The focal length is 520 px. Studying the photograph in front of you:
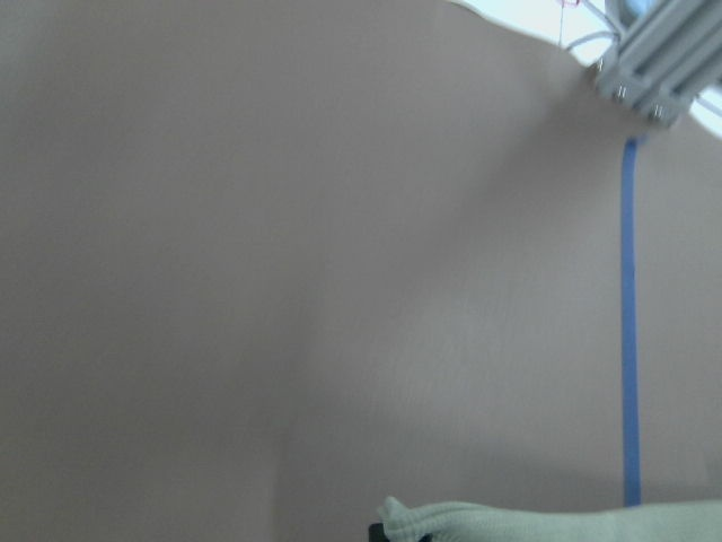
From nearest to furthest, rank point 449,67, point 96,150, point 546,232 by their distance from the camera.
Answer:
point 96,150 → point 546,232 → point 449,67

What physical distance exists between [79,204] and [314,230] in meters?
0.106

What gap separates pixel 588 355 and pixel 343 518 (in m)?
0.159

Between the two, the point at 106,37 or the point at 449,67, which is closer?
the point at 106,37

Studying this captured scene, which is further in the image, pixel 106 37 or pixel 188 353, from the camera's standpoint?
pixel 106 37

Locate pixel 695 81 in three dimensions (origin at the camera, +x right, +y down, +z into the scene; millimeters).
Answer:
(225, -130, 352)

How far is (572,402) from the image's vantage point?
268 millimetres

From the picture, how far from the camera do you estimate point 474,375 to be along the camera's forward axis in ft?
0.843

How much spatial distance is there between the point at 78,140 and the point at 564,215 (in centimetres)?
27.0

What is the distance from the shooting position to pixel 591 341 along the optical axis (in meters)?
0.288

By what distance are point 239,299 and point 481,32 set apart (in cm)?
26.8

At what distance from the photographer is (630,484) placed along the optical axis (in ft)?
0.848

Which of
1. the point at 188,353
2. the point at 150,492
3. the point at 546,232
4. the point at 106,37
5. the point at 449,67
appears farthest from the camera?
the point at 449,67

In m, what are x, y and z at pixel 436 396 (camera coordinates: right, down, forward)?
(0.035, 0.058, 0.246)

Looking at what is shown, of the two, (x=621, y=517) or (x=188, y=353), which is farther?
(x=621, y=517)

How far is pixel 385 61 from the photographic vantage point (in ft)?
1.085

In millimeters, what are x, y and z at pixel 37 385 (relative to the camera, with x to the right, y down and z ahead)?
(-122, 42, 197)

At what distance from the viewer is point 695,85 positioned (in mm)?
354

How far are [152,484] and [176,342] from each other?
0.055 meters

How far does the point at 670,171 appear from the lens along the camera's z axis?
37.4cm

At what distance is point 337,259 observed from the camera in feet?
0.854

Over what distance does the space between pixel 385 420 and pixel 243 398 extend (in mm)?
63

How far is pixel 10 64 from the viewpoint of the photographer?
25.0cm
